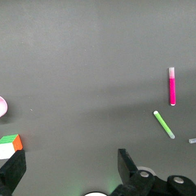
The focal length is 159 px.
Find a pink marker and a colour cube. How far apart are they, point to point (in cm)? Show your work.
Pink marker: at (172, 86), depth ≈ 53.1 cm
Colour cube: at (8, 146), depth ≈ 53.6 cm
Difference across the image ≈ 59.0 cm
Depth difference = 53.6 − 53.1 = 0.5 cm
Total distance = √(difference across the image² + depth difference²) = √(59.0² + 0.5²) = 59.0 cm
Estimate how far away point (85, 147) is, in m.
0.606
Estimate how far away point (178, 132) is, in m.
0.589
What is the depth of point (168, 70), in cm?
52.2
